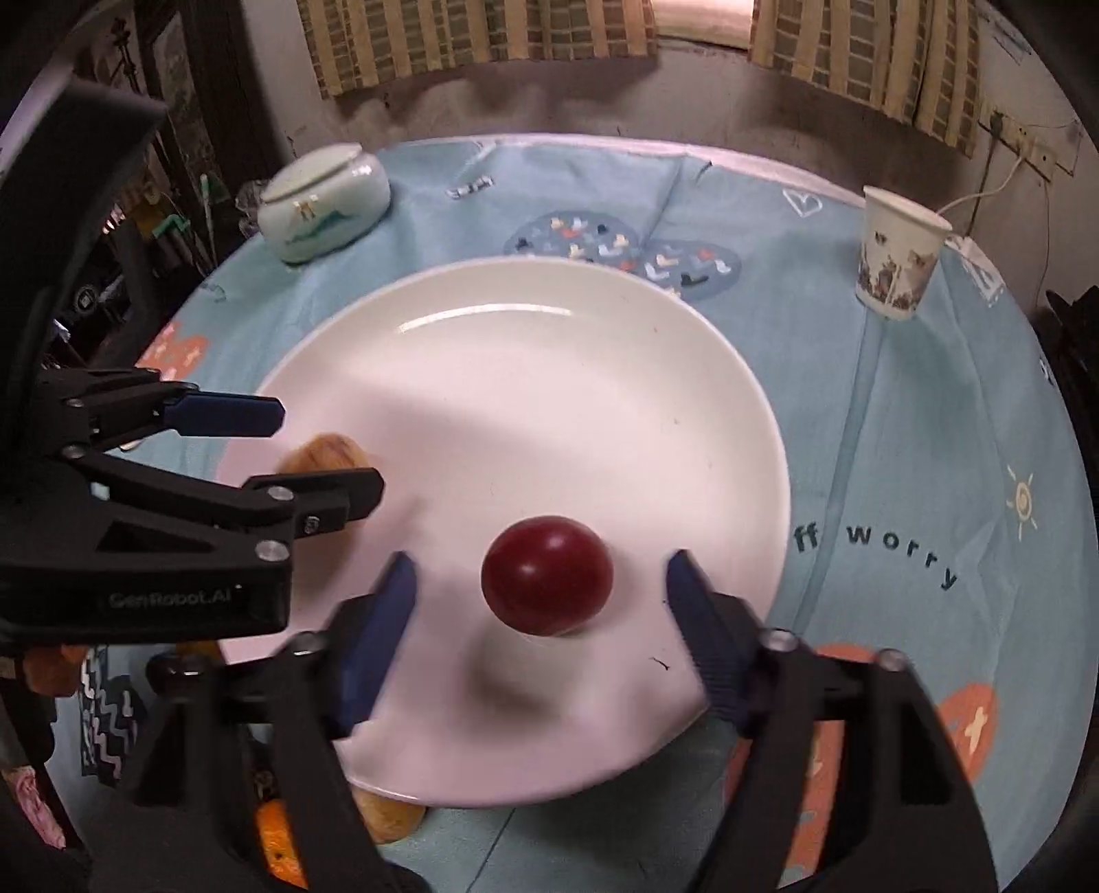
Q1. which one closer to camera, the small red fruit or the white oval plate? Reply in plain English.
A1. Between the small red fruit and the white oval plate, the lens is nearest to the small red fruit.

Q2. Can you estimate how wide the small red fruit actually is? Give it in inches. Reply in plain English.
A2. The small red fruit is approximately 1.6 inches in width.

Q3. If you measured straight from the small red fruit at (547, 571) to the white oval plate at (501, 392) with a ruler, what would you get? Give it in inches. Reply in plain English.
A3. The actual distance between the small red fruit at (547, 571) and the white oval plate at (501, 392) is close to 4.3 inches.

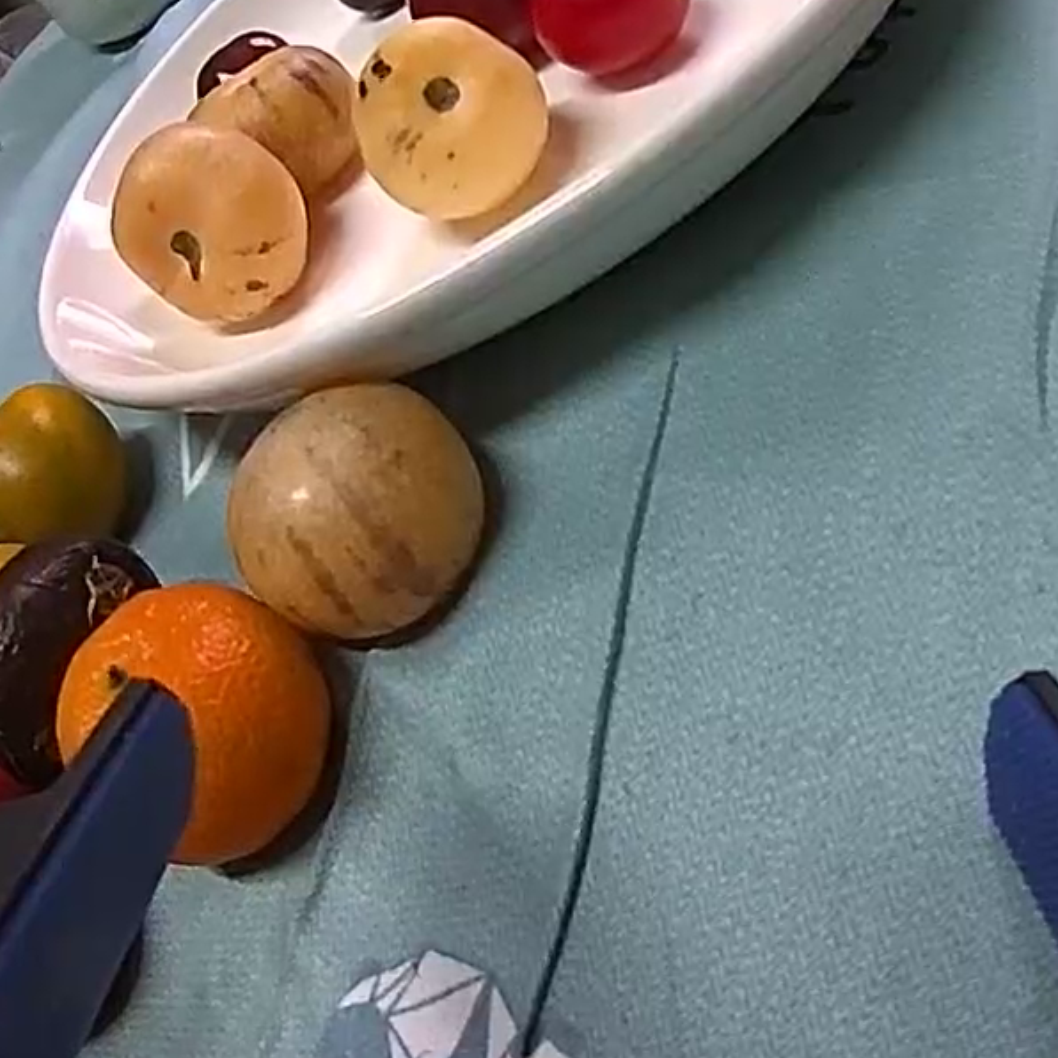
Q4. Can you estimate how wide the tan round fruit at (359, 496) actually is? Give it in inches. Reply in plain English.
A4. The tan round fruit at (359, 496) is approximately 1.5 inches in width.

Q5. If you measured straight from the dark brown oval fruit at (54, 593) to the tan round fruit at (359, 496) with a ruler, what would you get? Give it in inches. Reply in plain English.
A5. The actual distance between the dark brown oval fruit at (54, 593) and the tan round fruit at (359, 496) is close to 2.4 inches.

